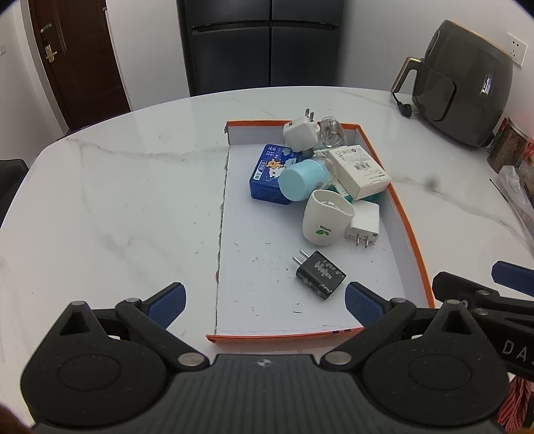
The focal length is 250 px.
<question>Can you tell how far the white cube charger at (x=300, y=133) is from the camera?
Options: 62.5 cm | 16.8 cm | 32.4 cm</question>
<answer>32.4 cm</answer>
<question>Can you tell how far the white plug adapter at (x=364, y=225) is from the camera?
Options: 28.8 cm | 19.1 cm</question>
<answer>28.8 cm</answer>
<question>Can you tell how far the black charger at (x=319, y=274) is from the camera?
Options: 48.0 cm | 25.9 cm | 13.9 cm | 89.1 cm</question>
<answer>25.9 cm</answer>
<question>Can you tell how far the blue cylinder at (x=300, y=180) is from the camera?
Options: 12.8 cm | 27.1 cm</question>
<answer>27.1 cm</answer>
<question>Can you tell how far the white carton at (x=360, y=170) is from the camera?
Options: 15.7 cm | 8.3 cm | 4.3 cm | 29.9 cm</question>
<answer>29.9 cm</answer>
<question>Can you tell how far the orange-rimmed box lid at (x=411, y=233) is from the camera?
Options: 26.0 cm | 47.5 cm</question>
<answer>26.0 cm</answer>
